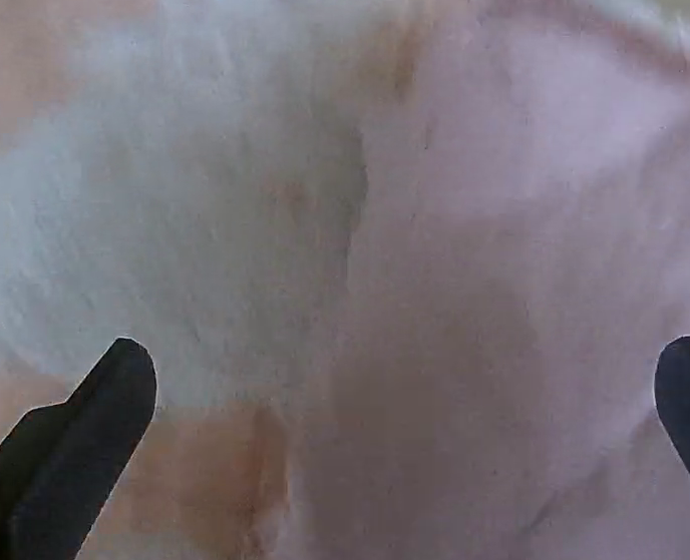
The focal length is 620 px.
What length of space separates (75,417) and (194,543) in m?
0.133

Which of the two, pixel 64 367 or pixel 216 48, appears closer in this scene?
pixel 64 367

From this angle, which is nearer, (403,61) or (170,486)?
(170,486)

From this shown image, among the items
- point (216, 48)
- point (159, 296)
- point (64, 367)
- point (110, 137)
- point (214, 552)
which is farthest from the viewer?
point (216, 48)

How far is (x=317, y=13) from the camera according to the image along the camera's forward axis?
0.403m

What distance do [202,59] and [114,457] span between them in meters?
0.299

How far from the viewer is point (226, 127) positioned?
1.034 ft

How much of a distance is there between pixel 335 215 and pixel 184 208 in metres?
0.073

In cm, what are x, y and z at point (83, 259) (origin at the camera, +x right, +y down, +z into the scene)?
(-11.4, -0.5, 25.2)

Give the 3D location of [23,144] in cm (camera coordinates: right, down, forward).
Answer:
(-16.5, -6.2, 27.9)

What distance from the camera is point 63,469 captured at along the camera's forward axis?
79 mm

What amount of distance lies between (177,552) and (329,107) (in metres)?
0.250

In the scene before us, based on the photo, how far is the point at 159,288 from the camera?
10.00 inches

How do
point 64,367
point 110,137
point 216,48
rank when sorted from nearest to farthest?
point 64,367 < point 110,137 < point 216,48

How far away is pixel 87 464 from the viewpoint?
0.086 metres

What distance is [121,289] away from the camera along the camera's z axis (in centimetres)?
24.9

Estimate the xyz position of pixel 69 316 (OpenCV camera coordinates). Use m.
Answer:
(-0.112, 0.018, 0.235)

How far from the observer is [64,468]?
79 mm

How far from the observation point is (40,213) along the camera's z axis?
26.0cm

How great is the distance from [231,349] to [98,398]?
6.04 inches

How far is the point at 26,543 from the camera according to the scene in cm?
6.6

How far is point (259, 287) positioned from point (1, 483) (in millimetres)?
197
